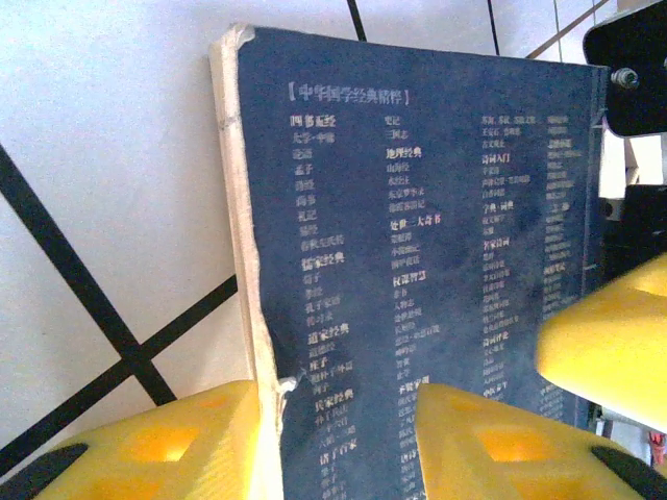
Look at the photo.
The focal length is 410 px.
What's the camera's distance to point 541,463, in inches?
2.4 in from the camera.

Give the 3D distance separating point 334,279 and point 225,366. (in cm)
~3.2 cm

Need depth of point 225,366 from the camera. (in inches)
Roughly 3.7 in.

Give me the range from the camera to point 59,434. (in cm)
7.1 cm, roughly.

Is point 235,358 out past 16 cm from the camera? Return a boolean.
False

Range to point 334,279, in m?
Point 334,279 sits about 0.096 m away.

